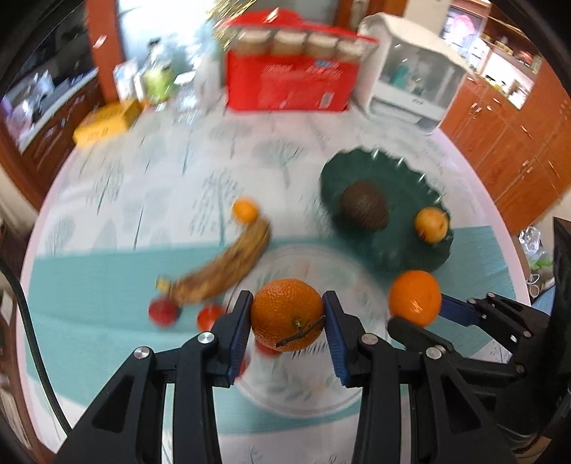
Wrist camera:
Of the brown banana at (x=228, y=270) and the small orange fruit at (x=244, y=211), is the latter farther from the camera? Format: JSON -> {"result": true}
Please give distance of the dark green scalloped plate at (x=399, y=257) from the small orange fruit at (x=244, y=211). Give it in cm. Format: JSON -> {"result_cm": 21.4}
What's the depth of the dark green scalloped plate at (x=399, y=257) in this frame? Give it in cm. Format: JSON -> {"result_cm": 27.2}
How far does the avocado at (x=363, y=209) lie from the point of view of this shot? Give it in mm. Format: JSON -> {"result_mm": 254}
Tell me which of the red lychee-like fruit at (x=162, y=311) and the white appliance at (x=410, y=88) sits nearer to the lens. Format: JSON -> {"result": "red lychee-like fruit"}
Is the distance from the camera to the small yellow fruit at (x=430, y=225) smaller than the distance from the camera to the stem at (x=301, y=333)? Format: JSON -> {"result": false}
